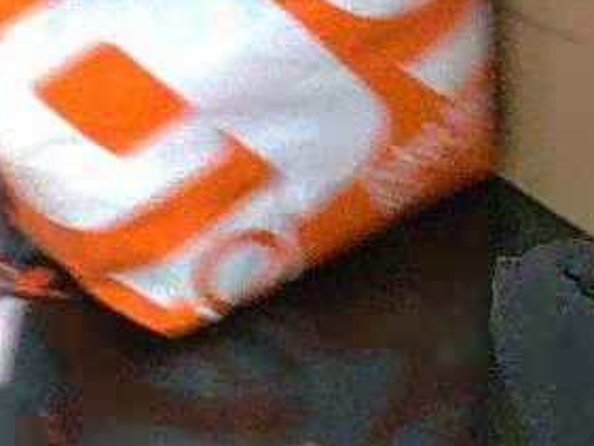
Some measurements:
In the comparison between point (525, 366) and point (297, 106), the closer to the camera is point (525, 366).
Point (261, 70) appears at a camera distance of 44.0 cm.
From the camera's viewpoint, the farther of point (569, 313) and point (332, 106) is point (332, 106).
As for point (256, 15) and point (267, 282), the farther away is point (267, 282).
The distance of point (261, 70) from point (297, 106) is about 3.1 cm.
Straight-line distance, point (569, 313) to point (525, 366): 1.1 cm.
